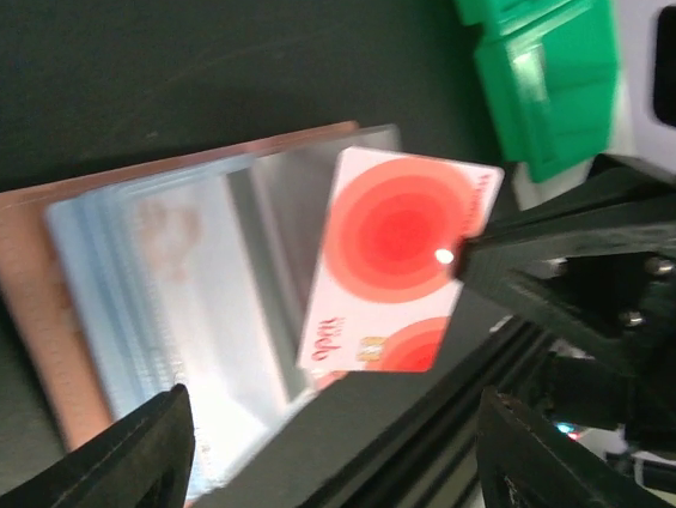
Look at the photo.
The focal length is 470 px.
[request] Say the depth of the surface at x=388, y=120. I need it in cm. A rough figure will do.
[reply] Around 26 cm
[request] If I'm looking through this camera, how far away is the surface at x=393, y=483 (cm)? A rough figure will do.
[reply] Around 26 cm
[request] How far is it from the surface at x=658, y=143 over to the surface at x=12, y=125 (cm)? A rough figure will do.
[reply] Around 73 cm
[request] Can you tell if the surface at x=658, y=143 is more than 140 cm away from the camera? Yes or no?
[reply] No
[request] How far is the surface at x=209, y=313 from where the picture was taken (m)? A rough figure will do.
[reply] Around 0.14 m
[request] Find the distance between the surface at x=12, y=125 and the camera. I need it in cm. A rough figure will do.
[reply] Around 11 cm
